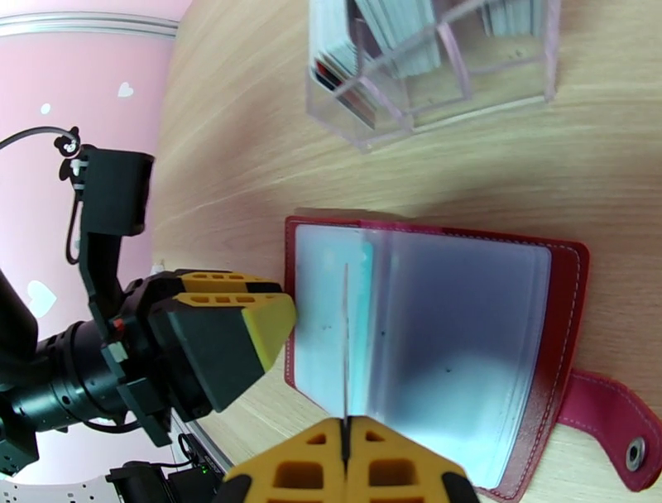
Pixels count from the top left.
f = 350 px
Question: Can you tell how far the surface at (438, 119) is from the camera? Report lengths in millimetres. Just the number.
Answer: 129

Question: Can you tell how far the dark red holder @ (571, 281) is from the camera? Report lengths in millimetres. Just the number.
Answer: 89

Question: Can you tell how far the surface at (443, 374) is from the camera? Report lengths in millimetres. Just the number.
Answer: 122

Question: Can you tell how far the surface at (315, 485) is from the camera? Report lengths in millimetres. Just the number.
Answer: 71

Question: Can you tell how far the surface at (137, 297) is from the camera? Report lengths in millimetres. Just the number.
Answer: 154

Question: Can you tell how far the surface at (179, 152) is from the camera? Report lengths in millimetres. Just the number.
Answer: 402

